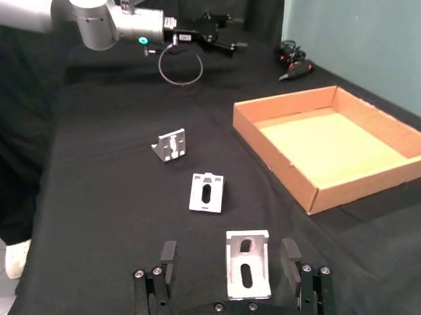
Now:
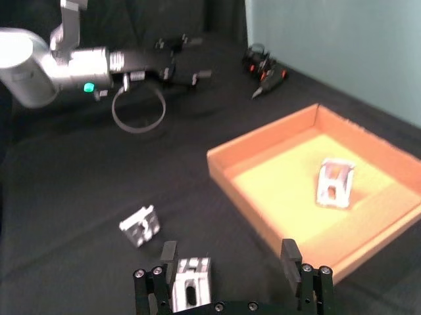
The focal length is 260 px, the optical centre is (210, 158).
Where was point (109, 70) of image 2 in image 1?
[163, 28]
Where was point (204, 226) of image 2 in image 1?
[223, 158]
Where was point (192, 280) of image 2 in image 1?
[209, 179]
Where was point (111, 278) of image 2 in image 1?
[140, 179]
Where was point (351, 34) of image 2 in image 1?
[379, 48]
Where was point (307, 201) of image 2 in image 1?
[315, 154]
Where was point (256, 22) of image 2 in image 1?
[291, 33]
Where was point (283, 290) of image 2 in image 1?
[284, 206]
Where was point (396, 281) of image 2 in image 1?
[382, 215]
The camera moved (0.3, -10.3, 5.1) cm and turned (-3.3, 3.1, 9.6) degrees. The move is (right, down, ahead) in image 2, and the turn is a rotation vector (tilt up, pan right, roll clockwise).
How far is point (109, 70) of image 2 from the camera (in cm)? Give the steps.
In image 1: (163, 28)
Lens distortion: small
With the camera's turn undone = (163, 28) rotated by (3.3, -3.1, -9.6) degrees = (123, 18)
Disparity in y = 18 - 70 = -52 px
Pixels from centre = 18 - 158 = -140 px
Depth = (focal length * move down - pixels from centre * move ahead) / disparity = (260 * (-10.3) - (-140) * 5.1) / (-52) = (-2678 - (-714)) / (-52) = -1964 / (-52) = 37.8 cm
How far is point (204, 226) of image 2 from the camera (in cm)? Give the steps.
In image 1: (223, 158)
Lens distortion: small
With the camera's turn undone = (223, 158) rotated by (3.3, -3.1, -9.6) degrees = (208, 142)
Disparity in y = 142 - 226 = -84 px
Pixels from centre = 142 - 158 = -16 px
Depth = (focal length * move down - pixels from centre * move ahead) / disparity = (260 * (-10.3) - (-16) * 5.1) / (-84) = (-2678 - (-81.6)) / (-84) = -2596.4 / (-84) = 30.9 cm
